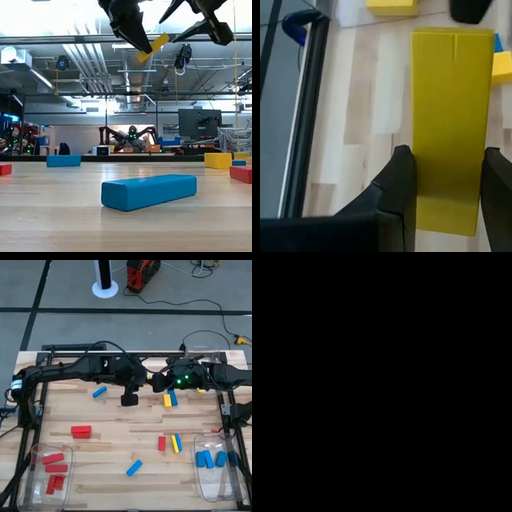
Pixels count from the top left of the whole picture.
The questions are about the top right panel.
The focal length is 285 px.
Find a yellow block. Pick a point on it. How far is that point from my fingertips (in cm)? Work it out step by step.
Where the fingertips would meet: at (451, 160), depth ≈ 11.0 cm
Yellow block: at (448, 129), depth ≈ 9.1 cm
Forward = object depth - fingertip depth = 9.1 - 11.0 = -1.9 cm
Right of the fingertips ≈ -0.3 cm
Down from the fingertips ≈ -1.3 cm
Distance = √(forward² + right² + down²) = √((-1.9)² + (-0.3)² + (-1.3)²) = 2.3 cm
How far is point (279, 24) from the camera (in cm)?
177.8
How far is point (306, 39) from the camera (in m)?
0.464
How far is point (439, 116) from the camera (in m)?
0.089
